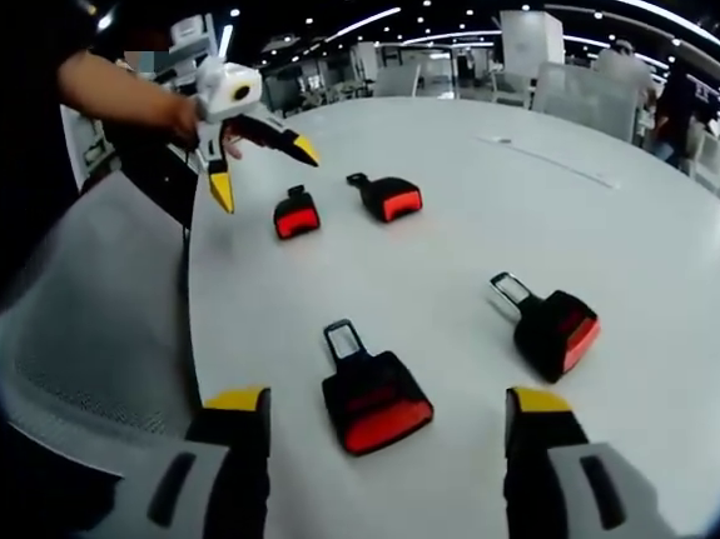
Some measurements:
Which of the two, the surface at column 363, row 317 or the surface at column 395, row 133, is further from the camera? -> the surface at column 395, row 133
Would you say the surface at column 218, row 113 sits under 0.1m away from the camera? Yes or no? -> no
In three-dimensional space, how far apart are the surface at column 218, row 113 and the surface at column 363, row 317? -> 0.279m
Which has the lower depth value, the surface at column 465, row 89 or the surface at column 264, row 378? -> the surface at column 264, row 378
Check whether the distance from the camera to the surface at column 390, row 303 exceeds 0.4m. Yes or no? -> no
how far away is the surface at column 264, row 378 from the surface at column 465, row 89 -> 6.391m
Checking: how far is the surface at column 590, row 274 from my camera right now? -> 0.168m
